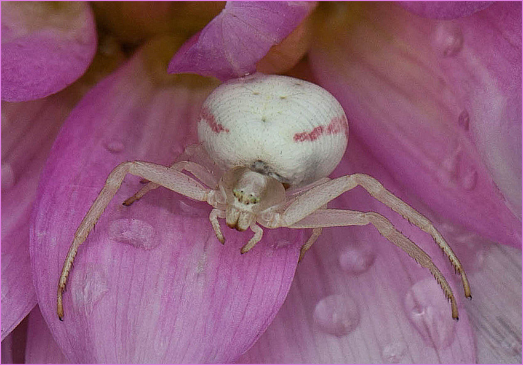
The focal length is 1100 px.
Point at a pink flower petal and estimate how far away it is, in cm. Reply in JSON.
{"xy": [148, 239], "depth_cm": 4.5}
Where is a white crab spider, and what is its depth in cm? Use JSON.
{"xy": [272, 172], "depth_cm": 4.9}
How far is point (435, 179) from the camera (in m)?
0.05
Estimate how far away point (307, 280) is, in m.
0.05
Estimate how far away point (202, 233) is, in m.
0.05
